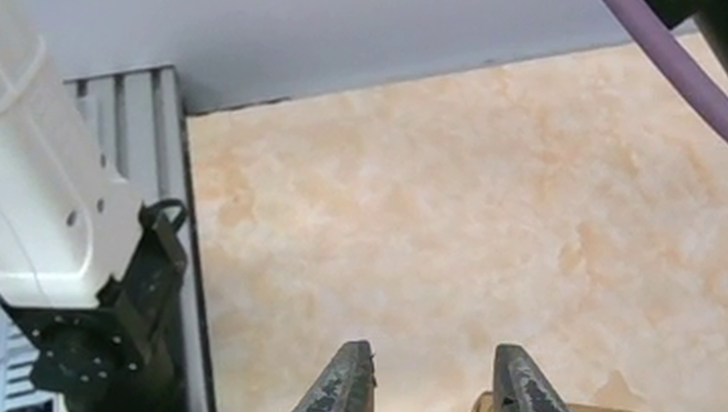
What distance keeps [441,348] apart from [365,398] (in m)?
0.450

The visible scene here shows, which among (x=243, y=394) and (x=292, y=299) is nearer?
(x=243, y=394)

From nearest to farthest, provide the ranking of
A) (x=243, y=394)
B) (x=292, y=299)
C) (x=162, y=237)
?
(x=162, y=237)
(x=243, y=394)
(x=292, y=299)

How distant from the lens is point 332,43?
2.542 feet

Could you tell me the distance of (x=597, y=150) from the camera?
669 mm

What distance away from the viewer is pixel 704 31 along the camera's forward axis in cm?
24.9

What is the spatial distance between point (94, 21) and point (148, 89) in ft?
0.220

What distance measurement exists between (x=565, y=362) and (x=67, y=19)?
463mm

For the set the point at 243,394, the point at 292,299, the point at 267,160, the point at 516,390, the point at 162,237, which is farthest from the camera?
the point at 267,160

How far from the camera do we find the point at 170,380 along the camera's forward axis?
537 millimetres

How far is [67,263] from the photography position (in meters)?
0.407

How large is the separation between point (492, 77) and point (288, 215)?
0.216 m

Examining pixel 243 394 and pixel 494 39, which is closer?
pixel 243 394

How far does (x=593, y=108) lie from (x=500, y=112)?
3.00 inches

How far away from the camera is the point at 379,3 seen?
2.463ft

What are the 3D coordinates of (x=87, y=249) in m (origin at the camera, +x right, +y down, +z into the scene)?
(-0.123, 0.020, 0.412)

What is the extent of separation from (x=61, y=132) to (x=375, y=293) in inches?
10.49

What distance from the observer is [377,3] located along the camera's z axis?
0.751m

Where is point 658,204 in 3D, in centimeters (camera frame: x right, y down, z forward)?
(21.9, -0.1, 62.9)

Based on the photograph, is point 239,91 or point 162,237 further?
point 239,91

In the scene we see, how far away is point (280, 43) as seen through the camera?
76.6cm

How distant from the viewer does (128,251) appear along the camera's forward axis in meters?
0.439

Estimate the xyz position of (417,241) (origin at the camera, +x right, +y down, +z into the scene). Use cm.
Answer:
(4.0, 2.6, 62.5)
